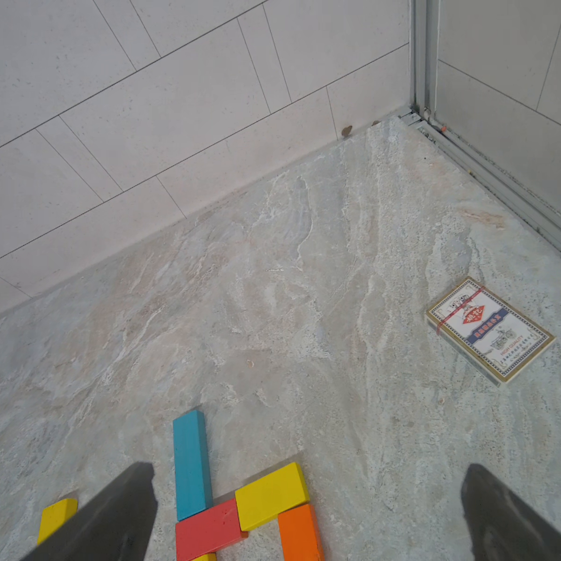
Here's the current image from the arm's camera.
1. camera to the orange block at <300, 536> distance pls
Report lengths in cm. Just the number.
25.1
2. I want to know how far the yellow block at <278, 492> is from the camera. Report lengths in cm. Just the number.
27.2
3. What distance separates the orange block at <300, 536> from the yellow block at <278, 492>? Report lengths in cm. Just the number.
3.5
